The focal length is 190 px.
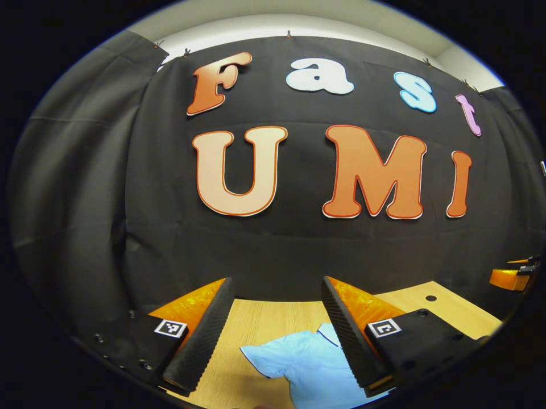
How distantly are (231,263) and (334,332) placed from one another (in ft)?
1.429

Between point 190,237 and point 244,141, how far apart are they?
1.427 ft

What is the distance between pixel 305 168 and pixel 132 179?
1.971ft

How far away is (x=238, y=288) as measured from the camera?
2.016 feet

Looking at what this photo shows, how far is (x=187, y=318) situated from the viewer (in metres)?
0.077

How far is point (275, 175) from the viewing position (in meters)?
0.538

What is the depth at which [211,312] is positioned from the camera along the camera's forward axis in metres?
0.089

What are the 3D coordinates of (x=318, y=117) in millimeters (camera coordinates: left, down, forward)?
(-137, -307, 490)

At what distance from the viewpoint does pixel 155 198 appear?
1.876 feet

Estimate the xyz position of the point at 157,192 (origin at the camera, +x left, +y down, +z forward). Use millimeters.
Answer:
(429, -54, 579)

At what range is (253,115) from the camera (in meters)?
0.532

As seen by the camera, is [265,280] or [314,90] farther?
[265,280]

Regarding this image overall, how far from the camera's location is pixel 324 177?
1.680 feet

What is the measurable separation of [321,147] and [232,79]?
467mm

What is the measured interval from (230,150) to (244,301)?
63.3 centimetres

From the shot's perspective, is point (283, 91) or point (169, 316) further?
point (283, 91)

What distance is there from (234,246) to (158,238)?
0.983ft

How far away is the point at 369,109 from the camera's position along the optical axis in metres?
0.450

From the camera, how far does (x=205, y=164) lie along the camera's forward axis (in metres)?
0.589

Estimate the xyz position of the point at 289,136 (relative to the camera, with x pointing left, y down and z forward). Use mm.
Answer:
(-49, -234, 514)

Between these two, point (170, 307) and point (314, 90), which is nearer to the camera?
point (170, 307)
